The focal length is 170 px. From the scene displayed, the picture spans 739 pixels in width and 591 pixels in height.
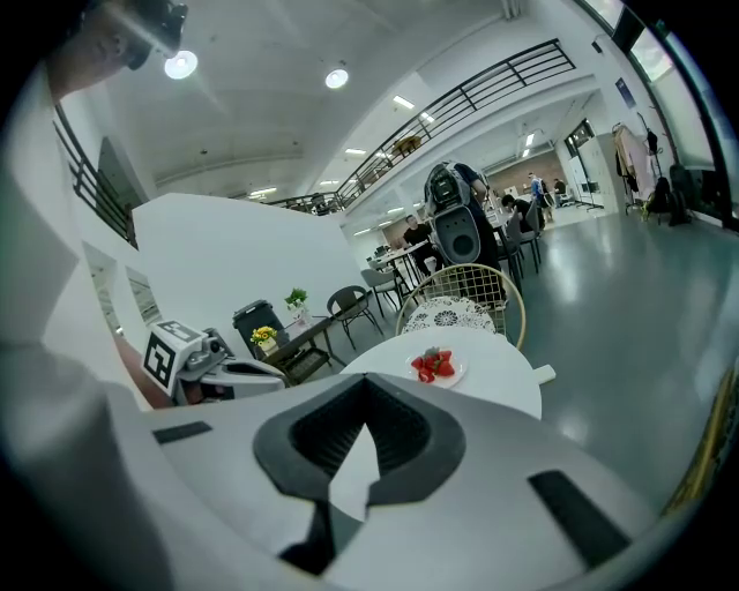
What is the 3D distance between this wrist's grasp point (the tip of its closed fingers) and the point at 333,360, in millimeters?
2122

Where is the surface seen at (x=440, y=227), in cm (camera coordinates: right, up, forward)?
(59.4, 54.0, 135.8)

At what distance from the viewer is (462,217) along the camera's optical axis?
1211mm

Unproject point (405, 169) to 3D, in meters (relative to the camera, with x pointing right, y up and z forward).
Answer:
(0.941, 3.207, 3.944)

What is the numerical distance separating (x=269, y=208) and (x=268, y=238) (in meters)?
0.695

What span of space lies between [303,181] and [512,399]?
843.3 cm

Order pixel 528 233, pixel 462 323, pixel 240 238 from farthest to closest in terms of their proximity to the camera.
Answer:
pixel 240 238, pixel 528 233, pixel 462 323

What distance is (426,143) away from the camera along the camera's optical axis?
10.649 ft

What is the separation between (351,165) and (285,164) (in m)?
2.581

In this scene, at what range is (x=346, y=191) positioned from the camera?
5989 mm

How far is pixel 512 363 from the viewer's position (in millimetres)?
270

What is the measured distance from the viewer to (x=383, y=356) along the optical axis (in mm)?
513

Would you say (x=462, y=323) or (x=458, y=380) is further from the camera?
(x=462, y=323)

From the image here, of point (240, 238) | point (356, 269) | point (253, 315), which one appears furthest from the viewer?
point (356, 269)

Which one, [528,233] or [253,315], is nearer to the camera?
[528,233]

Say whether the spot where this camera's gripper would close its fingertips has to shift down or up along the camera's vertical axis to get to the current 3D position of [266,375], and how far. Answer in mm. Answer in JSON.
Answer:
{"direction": "down", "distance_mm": 64}

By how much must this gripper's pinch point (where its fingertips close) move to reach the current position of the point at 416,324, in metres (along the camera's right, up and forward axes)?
(0.232, -0.106, 0.712)

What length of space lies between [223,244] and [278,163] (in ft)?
16.814

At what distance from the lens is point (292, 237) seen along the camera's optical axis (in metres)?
3.274

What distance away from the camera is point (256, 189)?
20.067 feet

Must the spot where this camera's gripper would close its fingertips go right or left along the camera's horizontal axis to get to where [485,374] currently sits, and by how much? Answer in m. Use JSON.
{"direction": "right", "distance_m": 0.232}

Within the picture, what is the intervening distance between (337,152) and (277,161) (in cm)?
231.5

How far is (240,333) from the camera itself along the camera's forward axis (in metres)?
2.003

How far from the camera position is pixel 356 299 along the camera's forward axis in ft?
7.890

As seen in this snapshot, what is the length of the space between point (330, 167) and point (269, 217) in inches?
179.64

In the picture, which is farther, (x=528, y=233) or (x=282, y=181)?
(x=282, y=181)

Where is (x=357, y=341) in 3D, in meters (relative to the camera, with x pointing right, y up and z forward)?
(-0.165, -0.658, 2.284)
